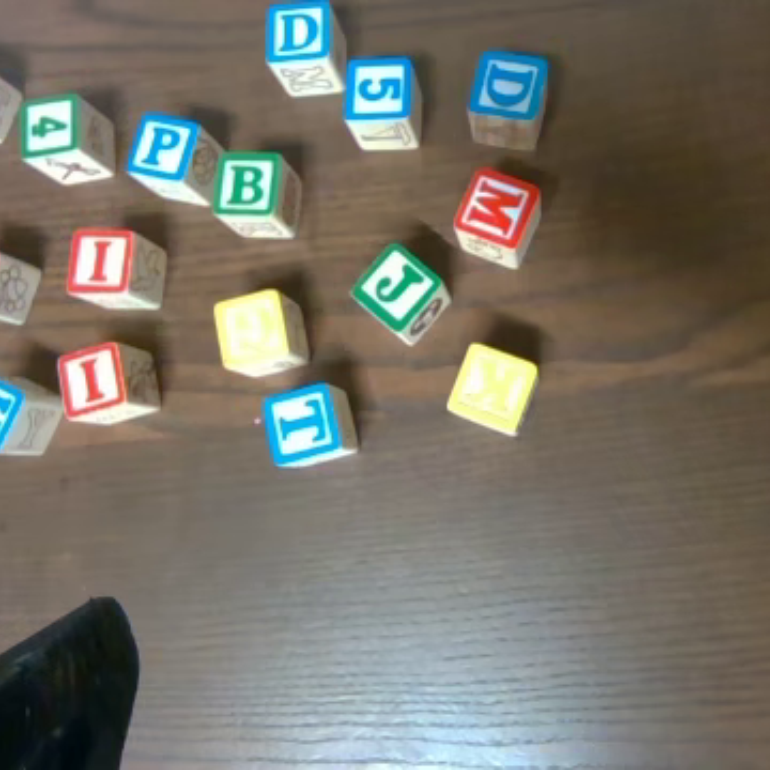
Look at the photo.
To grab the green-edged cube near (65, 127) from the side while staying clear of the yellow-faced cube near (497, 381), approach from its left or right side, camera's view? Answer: left
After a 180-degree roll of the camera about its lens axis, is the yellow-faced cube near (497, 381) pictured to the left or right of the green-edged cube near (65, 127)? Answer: left
